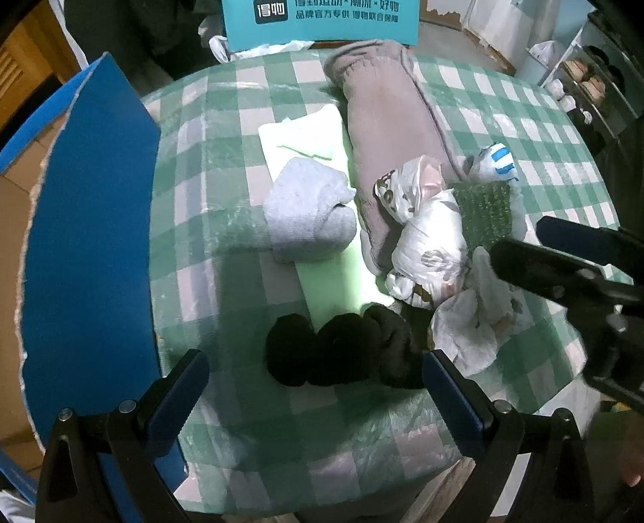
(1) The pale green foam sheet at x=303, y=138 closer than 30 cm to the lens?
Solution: Yes.
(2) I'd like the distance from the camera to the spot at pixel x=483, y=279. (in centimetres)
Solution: 12.4
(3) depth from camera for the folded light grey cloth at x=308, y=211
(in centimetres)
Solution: 14.7
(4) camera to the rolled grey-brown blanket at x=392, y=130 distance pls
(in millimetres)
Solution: 163
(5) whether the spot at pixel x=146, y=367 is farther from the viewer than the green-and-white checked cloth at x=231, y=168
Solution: No.
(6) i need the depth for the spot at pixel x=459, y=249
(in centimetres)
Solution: 12.8
